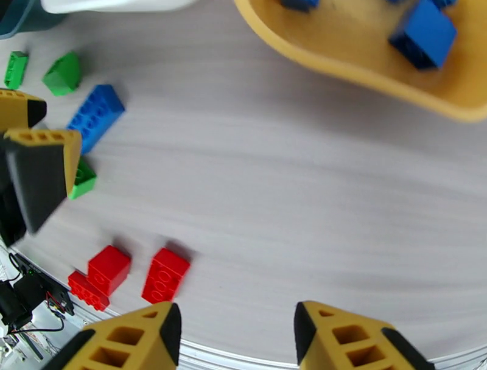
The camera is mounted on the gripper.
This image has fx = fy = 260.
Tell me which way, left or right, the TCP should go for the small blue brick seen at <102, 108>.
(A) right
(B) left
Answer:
(B)
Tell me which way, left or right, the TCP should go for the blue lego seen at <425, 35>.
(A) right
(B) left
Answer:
(A)
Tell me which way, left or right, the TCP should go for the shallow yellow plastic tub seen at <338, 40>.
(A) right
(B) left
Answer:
(A)
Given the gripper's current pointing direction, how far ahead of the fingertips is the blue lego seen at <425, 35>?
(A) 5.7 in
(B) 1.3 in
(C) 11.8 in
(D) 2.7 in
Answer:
(D)
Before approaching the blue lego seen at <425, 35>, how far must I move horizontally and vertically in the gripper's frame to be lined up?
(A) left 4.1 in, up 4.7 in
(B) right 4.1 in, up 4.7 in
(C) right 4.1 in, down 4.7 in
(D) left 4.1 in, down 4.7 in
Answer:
(B)
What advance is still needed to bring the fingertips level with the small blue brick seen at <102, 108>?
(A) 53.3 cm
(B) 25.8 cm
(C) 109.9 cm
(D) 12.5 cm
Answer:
(D)
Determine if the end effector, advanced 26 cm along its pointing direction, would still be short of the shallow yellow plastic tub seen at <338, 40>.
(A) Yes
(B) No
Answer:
(B)
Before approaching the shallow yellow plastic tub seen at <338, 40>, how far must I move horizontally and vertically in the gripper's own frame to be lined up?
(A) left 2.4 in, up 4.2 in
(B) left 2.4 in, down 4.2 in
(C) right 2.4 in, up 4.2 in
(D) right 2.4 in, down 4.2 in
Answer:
(C)
